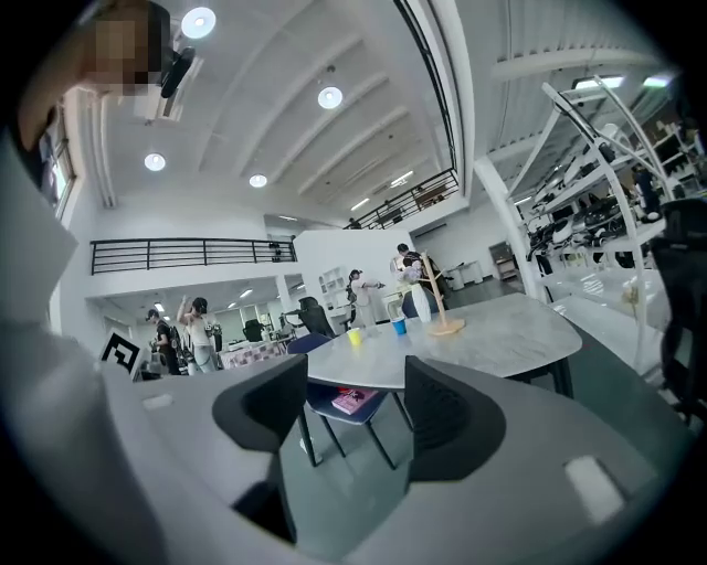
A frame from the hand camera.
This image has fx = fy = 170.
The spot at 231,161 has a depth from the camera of 4.22 m.
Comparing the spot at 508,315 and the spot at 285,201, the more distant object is the spot at 285,201.
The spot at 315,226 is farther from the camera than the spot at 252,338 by 4.18 m.
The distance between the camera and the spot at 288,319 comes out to 4.42 m.
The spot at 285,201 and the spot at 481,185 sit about 6.76 m from each other.
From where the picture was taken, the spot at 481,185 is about 3.10 m away.
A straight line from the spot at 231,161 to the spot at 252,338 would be 5.67 m long.
